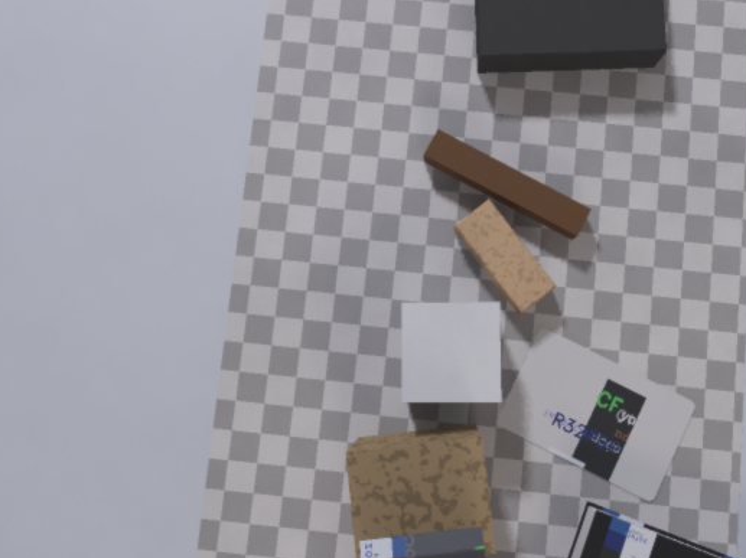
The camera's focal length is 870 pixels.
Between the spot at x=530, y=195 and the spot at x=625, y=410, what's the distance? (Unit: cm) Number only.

11.8

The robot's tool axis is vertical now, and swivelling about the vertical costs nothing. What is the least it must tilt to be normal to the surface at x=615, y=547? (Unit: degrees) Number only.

0

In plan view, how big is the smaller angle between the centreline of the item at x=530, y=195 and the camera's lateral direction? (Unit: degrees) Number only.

29

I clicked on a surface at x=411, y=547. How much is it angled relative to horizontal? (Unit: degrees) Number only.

32

